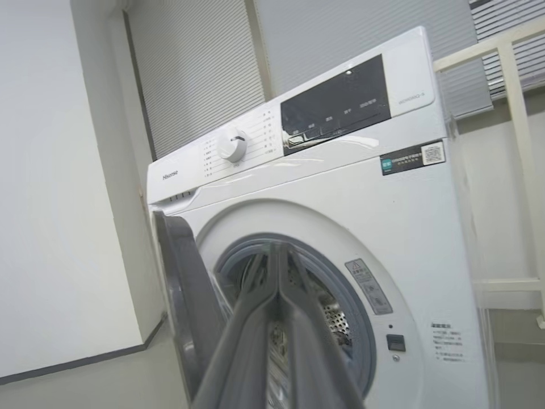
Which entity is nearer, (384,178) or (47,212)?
(384,178)

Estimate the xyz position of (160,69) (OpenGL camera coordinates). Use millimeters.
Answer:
(-627, 760, -1547)

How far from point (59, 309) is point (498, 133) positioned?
2073 mm

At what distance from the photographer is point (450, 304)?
0.290m

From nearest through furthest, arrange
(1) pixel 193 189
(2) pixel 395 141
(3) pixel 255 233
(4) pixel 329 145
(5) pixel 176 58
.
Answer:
(2) pixel 395 141
(4) pixel 329 145
(3) pixel 255 233
(1) pixel 193 189
(5) pixel 176 58

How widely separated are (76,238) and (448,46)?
6.026ft

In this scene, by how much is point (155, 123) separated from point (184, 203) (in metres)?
1.314

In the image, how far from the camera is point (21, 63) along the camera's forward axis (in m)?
1.350

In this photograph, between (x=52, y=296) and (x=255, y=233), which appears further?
(x=52, y=296)

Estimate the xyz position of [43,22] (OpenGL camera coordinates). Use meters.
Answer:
(-1.181, 0.944, -1.365)

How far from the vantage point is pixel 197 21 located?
1.364 m

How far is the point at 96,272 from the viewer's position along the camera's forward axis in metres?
1.481

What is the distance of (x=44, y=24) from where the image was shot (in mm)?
1366

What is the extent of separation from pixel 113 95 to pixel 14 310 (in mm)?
1292

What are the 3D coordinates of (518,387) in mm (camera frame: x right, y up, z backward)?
(637, -473, -685)

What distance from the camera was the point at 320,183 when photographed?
0.356 metres

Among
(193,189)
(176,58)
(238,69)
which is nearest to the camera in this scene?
(193,189)

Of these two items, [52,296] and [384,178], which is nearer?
[384,178]

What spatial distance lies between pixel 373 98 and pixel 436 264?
0.636 feet

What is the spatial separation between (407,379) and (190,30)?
1.635 m

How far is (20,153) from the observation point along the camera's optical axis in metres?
1.382

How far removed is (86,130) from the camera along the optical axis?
4.640ft

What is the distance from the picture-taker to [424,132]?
11.20 inches
